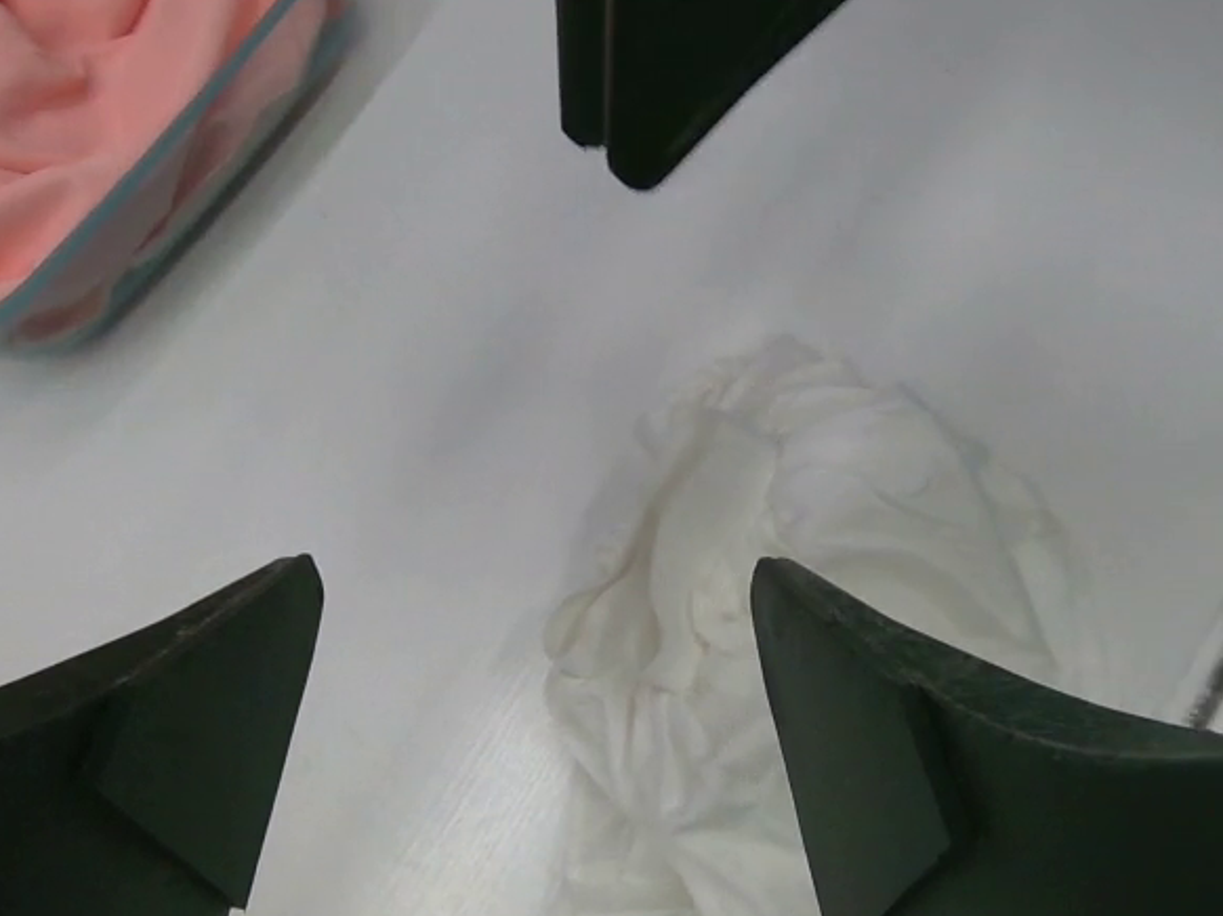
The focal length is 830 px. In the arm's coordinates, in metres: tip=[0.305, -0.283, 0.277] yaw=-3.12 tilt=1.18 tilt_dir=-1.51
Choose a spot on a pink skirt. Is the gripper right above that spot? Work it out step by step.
Pink skirt: pixel (13, 116)
Going straight down, the gripper lands at: (610, 669)
Gap right in the picture ≈ -0.299 m
Gap up in the picture ≈ 0.278 m
Picture right, in the arm's axes = (cos(yaw), sin(yaw)) = (cos(-3.12), sin(-3.12)) = (-1.000, -0.022)
Picture up, in the arm's axes = (-sin(yaw), cos(yaw)) = (0.022, -1.000)
Move = gap right * picture right + gap up * picture up = -0.299 * (-1.000, -0.022) + 0.278 * (0.022, -1.000) = (0.305, -0.271) m
New position = tip + move = (0.305, -0.283) + (0.305, -0.271) = (0.610, -0.554) m
Length of the move = sqrt(0.305^2 + (-0.271)^2) = 0.408 m
Lined up (within 0.02 m)? 0.408 >= 0.02, so no
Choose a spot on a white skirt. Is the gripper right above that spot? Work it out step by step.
White skirt: pixel (904, 532)
Going straight down, the gripper lands at: (610, 669)
Gap right in the picture ≈ 0.145 m
Gap up in the picture ≈ 0.063 m
Picture right, in the arm's axes = (cos(yaw), sin(yaw)) = (cos(-3.12), sin(-3.12)) = (-1.000, -0.022)
Picture up, in the arm's axes = (-sin(yaw), cos(yaw)) = (0.022, -1.000)
Move = gap right * picture right + gap up * picture up = 0.145 * (-1.000, -0.022) + 0.063 * (0.022, -1.000) = (-0.144, -0.066) m
New position = tip + move = (0.305, -0.283) + (-0.144, -0.066) = (0.161, -0.349) m
Length of the move = sqrt((-0.144)^2 + (-0.066)^2) = 0.158 m
Lined up (within 0.02 m)? 0.158 >= 0.02, so no
